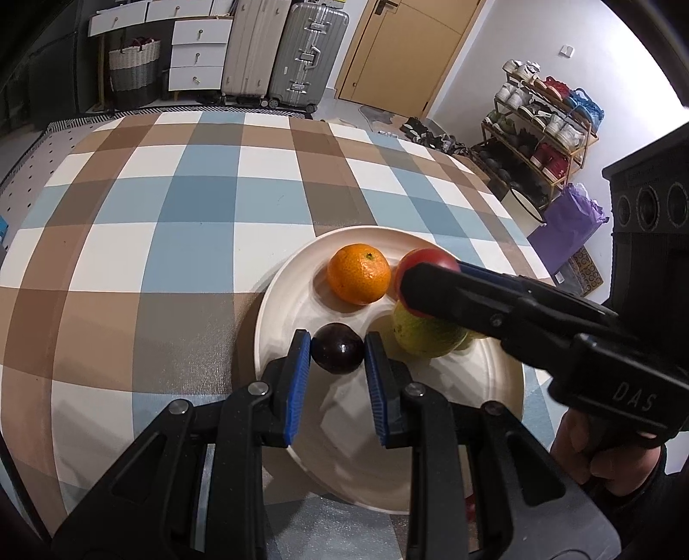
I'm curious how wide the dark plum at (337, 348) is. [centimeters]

About 2.6 cm.

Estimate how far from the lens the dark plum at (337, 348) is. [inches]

About 4.6 in.

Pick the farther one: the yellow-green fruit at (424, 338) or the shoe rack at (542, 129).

The shoe rack.

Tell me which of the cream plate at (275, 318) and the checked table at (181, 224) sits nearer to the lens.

The cream plate.

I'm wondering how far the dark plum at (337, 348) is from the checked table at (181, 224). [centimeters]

About 14.6 cm.

